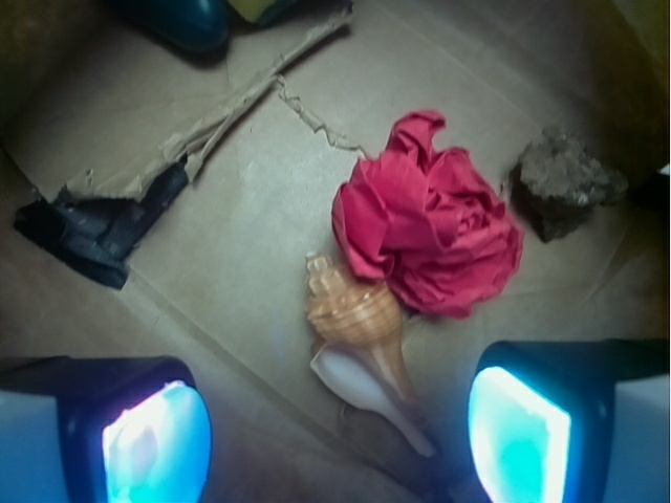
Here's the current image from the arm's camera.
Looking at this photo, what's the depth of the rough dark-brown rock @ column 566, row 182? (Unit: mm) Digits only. 112
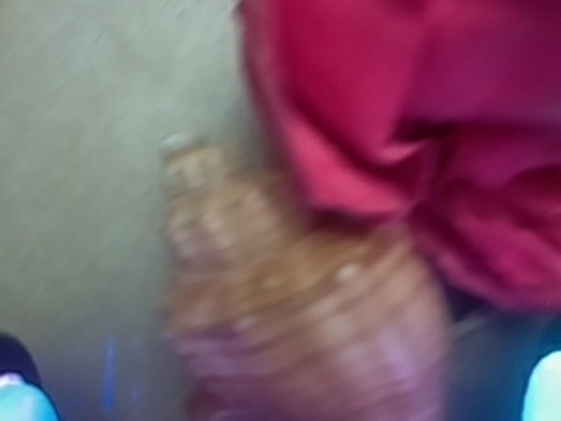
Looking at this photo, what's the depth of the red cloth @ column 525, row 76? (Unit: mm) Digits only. 43
